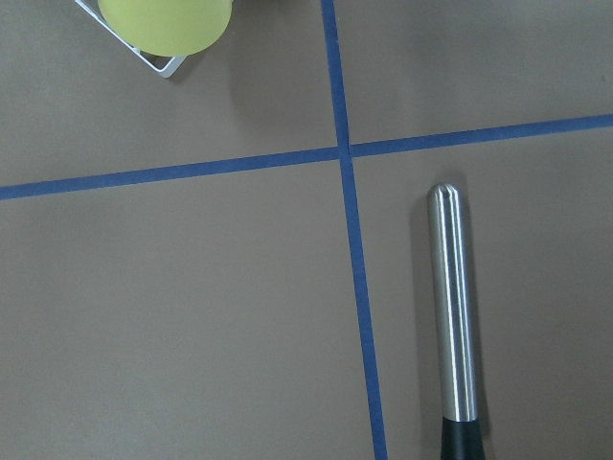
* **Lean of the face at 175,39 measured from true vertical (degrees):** 23
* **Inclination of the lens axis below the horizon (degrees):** 89
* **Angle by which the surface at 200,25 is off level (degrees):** 74
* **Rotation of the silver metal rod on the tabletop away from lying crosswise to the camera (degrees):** 86
